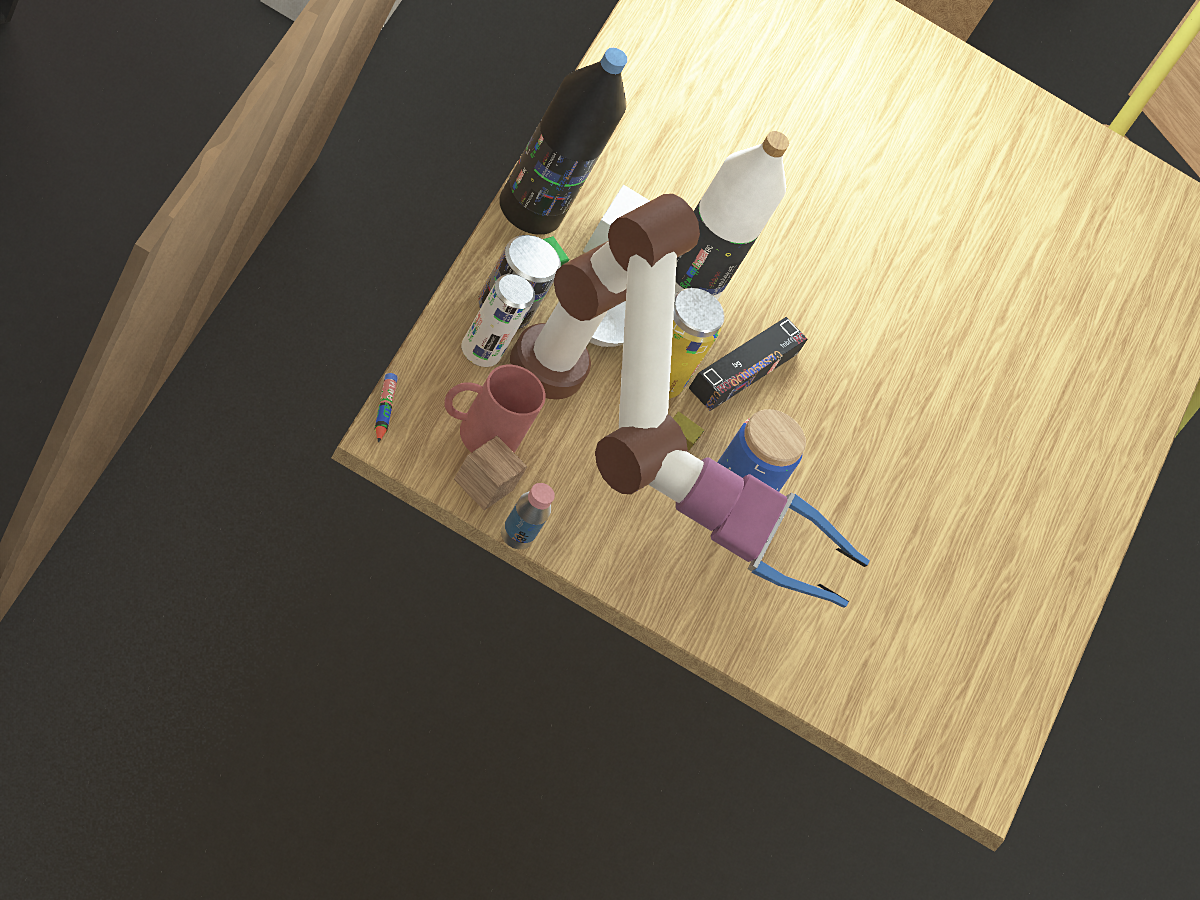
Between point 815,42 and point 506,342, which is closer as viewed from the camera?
point 506,342

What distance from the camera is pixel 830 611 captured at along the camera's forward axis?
5142 mm

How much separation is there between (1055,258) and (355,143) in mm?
1385

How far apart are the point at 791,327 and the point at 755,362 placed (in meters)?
0.090

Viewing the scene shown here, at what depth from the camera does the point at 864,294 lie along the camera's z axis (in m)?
5.481

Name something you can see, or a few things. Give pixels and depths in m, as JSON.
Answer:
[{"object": "bottle", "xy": [528, 517], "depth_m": 4.967}, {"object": "cube", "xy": [490, 472], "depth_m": 4.999}]

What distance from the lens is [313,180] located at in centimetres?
648.5

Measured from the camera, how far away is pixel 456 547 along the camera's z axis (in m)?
6.167

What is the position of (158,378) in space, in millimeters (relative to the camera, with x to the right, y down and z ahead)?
(-647, -105, 6008)

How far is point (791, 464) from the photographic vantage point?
5.105m

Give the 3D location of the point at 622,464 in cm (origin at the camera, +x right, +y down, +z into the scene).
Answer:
(2.7, 1.7, 487.3)

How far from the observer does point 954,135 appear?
5721 mm

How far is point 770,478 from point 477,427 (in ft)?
1.224

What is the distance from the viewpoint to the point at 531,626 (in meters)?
6.133

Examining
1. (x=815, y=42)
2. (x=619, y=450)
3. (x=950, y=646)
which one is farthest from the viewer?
(x=815, y=42)

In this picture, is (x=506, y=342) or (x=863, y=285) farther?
(x=863, y=285)

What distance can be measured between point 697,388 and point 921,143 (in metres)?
0.639

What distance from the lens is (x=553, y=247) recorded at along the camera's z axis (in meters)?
5.270
